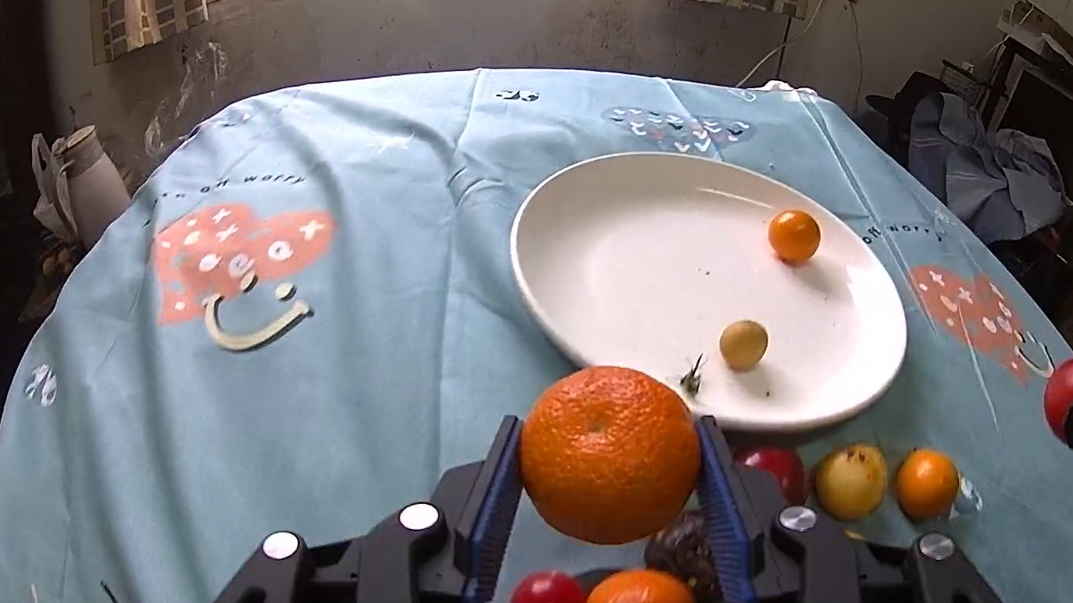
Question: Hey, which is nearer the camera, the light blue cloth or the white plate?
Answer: light blue cloth

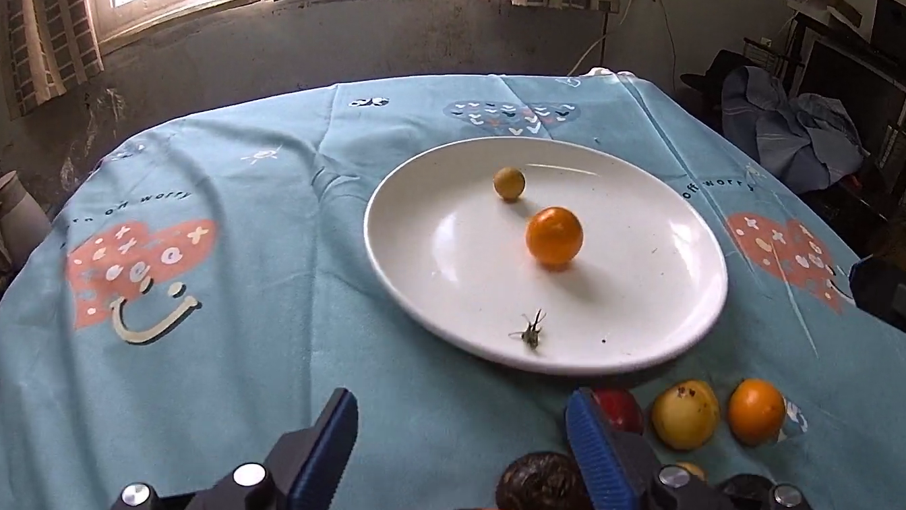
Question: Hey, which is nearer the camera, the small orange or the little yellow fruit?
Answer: small orange

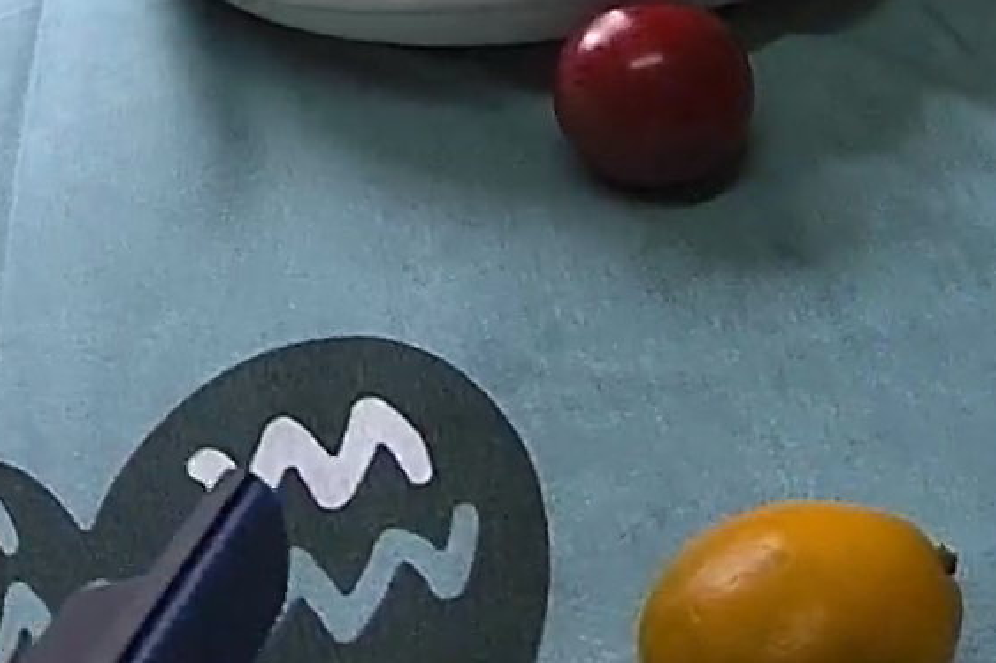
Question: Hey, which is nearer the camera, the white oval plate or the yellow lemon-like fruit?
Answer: yellow lemon-like fruit

